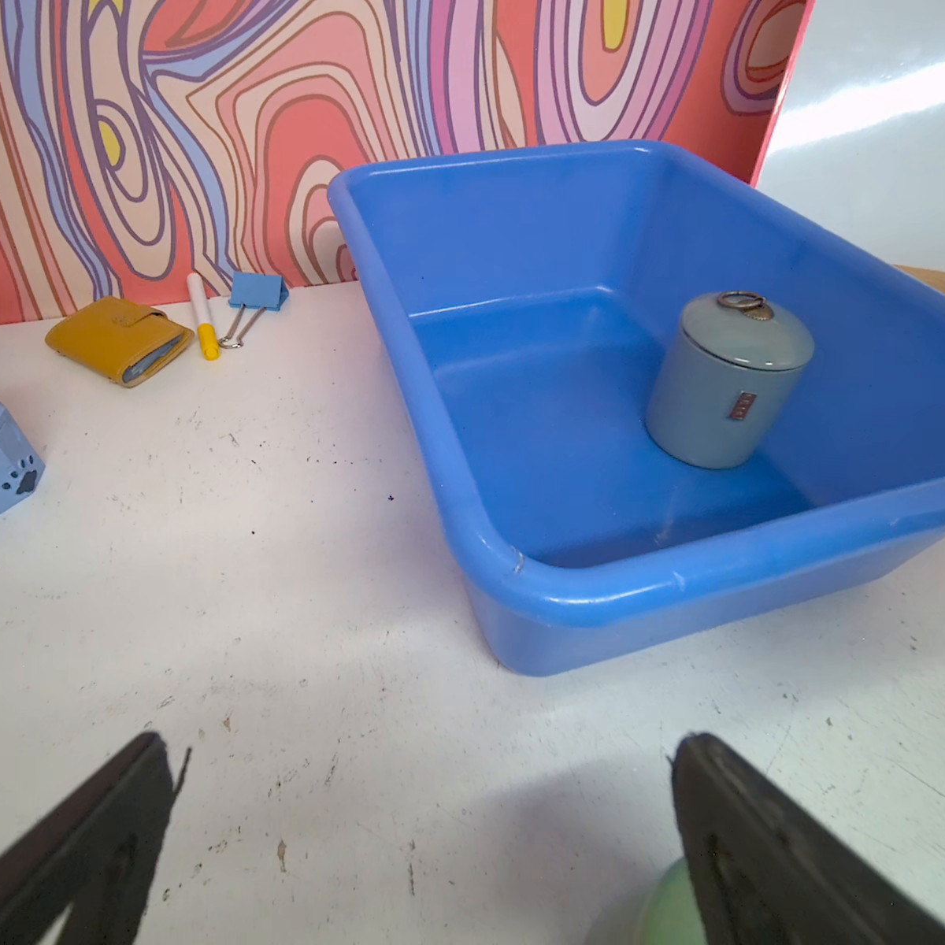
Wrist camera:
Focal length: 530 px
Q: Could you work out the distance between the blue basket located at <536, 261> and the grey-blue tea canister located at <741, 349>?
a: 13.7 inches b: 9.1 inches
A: b
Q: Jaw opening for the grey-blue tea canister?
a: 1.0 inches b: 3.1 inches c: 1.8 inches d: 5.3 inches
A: b
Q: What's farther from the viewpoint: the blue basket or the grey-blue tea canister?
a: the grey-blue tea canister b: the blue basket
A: b
